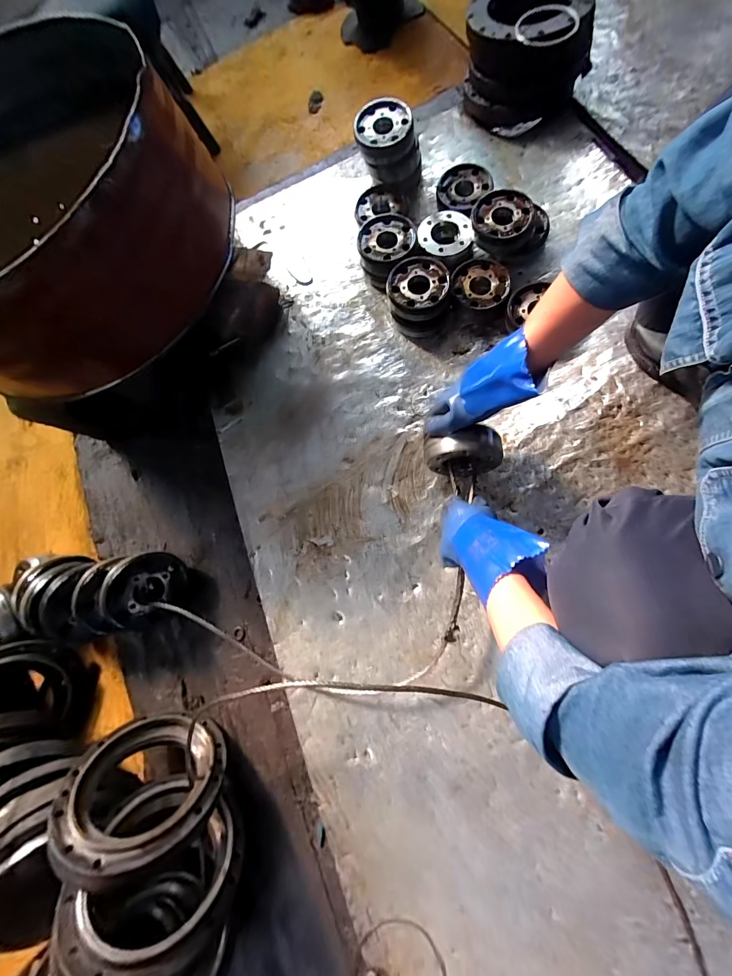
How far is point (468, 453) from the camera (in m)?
0.552
